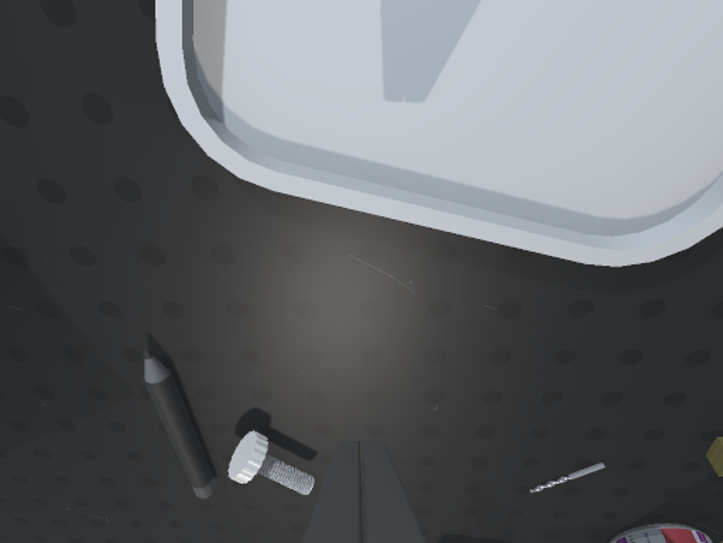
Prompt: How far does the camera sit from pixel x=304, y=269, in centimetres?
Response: The depth is 20.8 centimetres.

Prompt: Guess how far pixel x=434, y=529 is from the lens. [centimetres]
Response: Looks like 35.0 centimetres.

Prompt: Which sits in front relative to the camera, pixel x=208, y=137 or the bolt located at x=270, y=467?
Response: Closer: pixel x=208, y=137

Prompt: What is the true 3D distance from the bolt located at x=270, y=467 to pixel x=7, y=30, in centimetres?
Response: I'd say 24.2 centimetres.

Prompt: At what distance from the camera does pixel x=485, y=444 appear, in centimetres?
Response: Approximately 28.1 centimetres.

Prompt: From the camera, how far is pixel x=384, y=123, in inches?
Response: Roughly 6.4 inches.

